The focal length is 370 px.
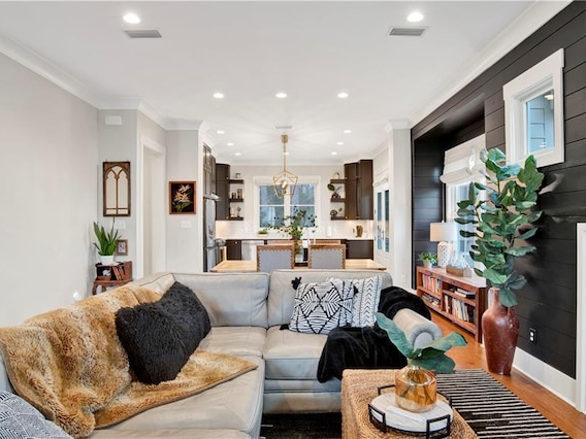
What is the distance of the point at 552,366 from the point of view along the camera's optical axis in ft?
8.87

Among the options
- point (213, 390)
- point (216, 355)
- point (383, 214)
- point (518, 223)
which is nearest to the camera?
point (213, 390)

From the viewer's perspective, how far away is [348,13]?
2769 mm

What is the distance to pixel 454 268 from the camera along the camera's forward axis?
461 cm

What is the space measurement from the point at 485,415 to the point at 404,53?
9.90ft

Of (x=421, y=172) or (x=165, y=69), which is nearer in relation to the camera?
(x=165, y=69)

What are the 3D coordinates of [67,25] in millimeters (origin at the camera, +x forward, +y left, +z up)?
(2953, 1789, 1544)

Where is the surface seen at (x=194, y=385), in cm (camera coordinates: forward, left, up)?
(184, 49, -83)

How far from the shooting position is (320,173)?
31.6 ft

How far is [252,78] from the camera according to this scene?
160 inches

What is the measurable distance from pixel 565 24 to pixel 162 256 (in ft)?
18.0

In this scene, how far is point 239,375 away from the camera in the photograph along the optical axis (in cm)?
201

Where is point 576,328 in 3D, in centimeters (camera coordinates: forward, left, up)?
(244, -187, -72)

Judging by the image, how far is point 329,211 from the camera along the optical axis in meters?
9.56

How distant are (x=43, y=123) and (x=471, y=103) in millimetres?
4446

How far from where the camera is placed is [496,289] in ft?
9.81

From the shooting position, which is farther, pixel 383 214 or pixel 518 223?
pixel 383 214

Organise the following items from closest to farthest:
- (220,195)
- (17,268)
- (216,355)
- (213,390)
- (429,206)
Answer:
(213,390)
(216,355)
(17,268)
(429,206)
(220,195)

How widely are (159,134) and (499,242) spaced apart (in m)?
4.80

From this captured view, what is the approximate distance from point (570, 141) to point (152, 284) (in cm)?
306

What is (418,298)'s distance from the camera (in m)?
2.75

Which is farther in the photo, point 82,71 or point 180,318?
point 82,71

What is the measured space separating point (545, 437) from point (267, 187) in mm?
8165
